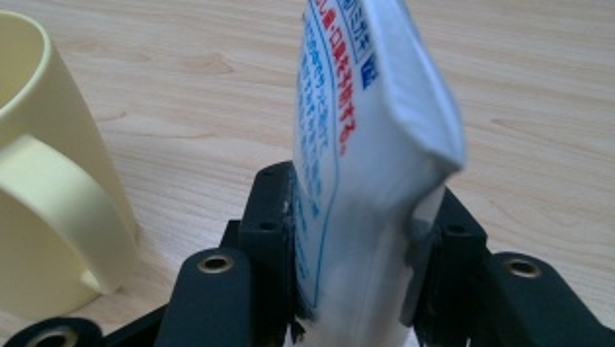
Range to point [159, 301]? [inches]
That's 7 inches.
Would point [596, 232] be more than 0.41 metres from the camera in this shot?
no
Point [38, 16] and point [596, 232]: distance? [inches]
Just about 17 inches.
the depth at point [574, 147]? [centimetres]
About 23 centimetres from the camera.
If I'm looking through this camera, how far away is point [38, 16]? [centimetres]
Roughly 37 centimetres from the viewpoint.
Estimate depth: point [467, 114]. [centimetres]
Looks like 25 centimetres.
